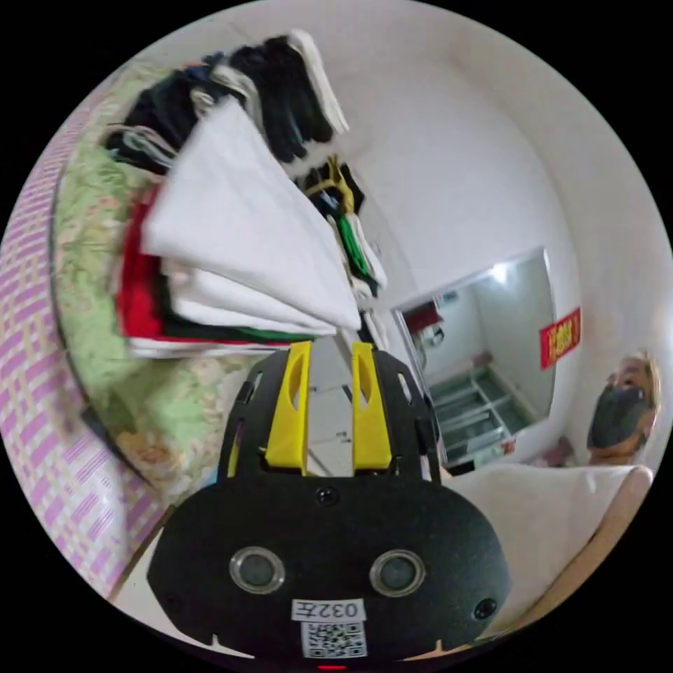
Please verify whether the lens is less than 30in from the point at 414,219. no
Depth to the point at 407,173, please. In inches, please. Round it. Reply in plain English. The camera is separated from the point at 407,173 by 44in.
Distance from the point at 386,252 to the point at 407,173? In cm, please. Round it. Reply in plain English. The distance from the point at 407,173 to the point at 386,252 is 66cm.
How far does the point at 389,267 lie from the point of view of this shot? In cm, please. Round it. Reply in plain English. The z-distance from the camera to the point at 389,267 is 143cm.
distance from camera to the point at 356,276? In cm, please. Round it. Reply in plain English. From where the picture was taken, the point at 356,276 is about 63cm away.
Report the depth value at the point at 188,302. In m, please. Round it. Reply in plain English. The camera sees the point at 188,302 at a depth of 0.12m.
